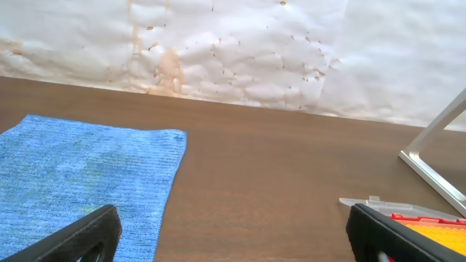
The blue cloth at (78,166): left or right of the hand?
left

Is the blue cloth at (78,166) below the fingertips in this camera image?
no

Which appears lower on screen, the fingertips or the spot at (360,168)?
the fingertips

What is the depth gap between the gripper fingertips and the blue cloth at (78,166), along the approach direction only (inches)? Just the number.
7.7

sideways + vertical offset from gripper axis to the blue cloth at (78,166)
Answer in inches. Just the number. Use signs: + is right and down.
[-9.1, 4.8]

